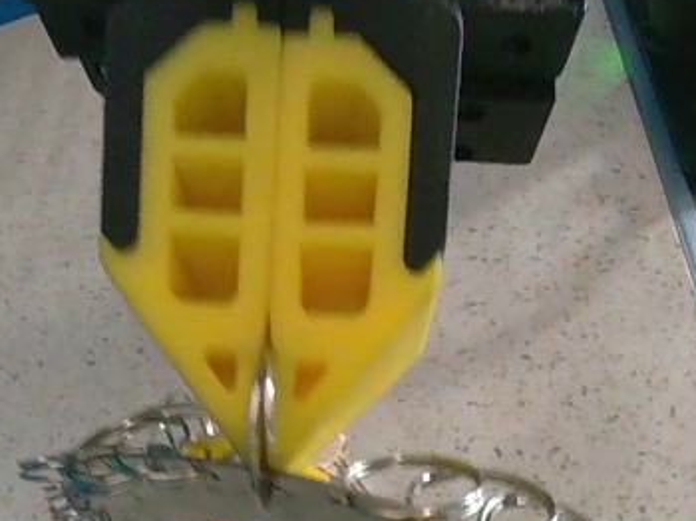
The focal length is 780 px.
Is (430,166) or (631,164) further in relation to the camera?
(631,164)

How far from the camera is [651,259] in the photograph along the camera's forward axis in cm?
36.7

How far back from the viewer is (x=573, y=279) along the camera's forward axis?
374 mm

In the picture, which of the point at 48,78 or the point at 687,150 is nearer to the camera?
the point at 687,150

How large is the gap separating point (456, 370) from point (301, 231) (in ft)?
0.874

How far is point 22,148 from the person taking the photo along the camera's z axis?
588 mm

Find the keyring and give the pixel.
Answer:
[319, 514]

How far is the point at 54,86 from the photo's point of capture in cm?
62.5

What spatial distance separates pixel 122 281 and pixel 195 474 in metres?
0.033

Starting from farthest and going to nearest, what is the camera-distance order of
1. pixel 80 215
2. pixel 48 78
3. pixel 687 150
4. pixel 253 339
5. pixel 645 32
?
1. pixel 48 78
2. pixel 80 215
3. pixel 645 32
4. pixel 687 150
5. pixel 253 339

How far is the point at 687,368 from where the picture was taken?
33.1cm

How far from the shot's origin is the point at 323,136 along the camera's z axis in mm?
118

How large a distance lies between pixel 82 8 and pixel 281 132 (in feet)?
0.183

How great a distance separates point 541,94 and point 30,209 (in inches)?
18.24

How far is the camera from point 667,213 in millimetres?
380

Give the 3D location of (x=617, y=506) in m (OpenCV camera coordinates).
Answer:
(0.108, 0.099, 0.306)

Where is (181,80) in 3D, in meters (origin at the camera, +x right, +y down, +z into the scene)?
(-0.024, -0.026, 0.113)

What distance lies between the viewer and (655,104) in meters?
0.423
